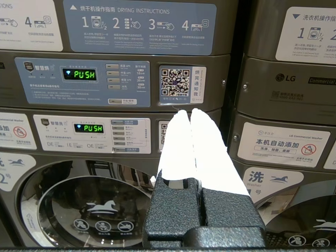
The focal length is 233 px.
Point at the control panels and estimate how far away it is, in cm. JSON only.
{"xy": [82, 82], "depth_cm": 49.6}
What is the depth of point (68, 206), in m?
0.730
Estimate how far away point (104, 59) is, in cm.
47.1
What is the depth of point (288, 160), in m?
0.570
